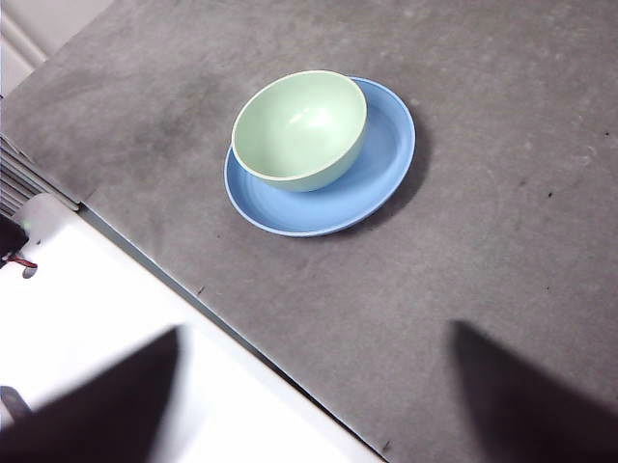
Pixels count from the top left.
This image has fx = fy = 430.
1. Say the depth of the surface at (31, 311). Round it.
46cm.
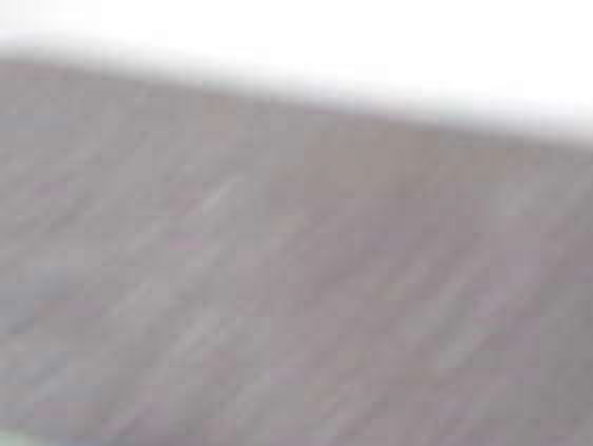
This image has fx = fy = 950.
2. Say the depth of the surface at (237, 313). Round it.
61cm.
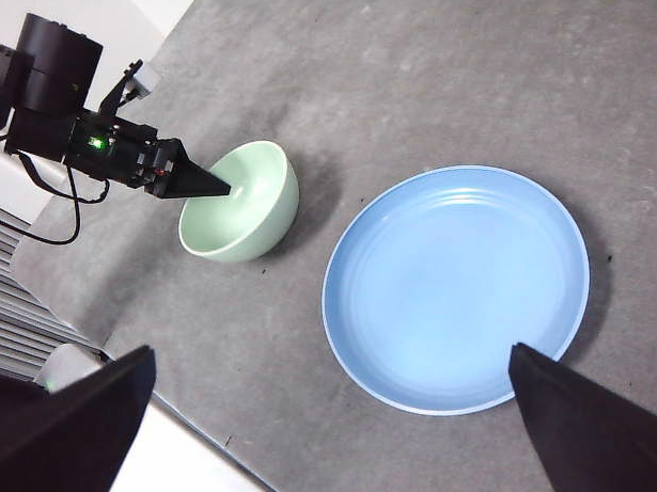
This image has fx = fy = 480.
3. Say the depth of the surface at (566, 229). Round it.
33cm.
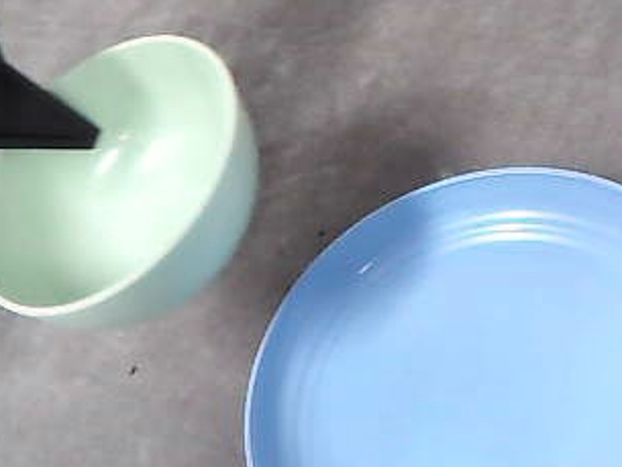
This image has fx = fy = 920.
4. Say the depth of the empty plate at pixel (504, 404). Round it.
37cm.
